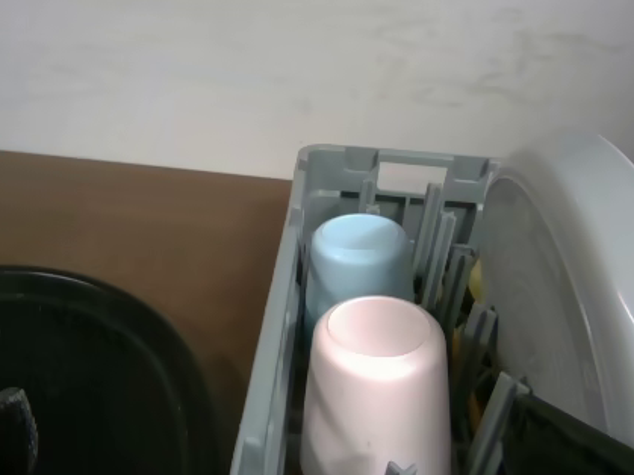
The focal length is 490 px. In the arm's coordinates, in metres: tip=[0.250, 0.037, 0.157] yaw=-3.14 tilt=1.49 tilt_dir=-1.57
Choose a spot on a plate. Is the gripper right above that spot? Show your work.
Plate: at (612, 341)
Going straight down, the gripper lands: below the image
Offset right in the image ≈ 0.083 m
Offset up in the image ≈ 0.025 m
Image right, in the arm's axes = (cos(yaw), sin(yaw)) = (cos(-3.14), sin(-3.14)) = (-1.000, -0.002)
Image up, in the arm's axes = (-sin(yaw), cos(yaw)) = (0.002, -1.000)
Move = offset right × image right + offset up × image up = 0.083 × (-1.000, -0.002) + 0.025 × (0.002, -1.000) = (-0.083, -0.025) m
New position = tip + move = (0.250, 0.037) + (-0.083, -0.025) = (0.167, 0.012) m
Distance to move = √((-0.083)² + (-0.025)²) = 0.087 m
Lined up (within 0.02 m)? 0.087 ≥ 0.02, so no
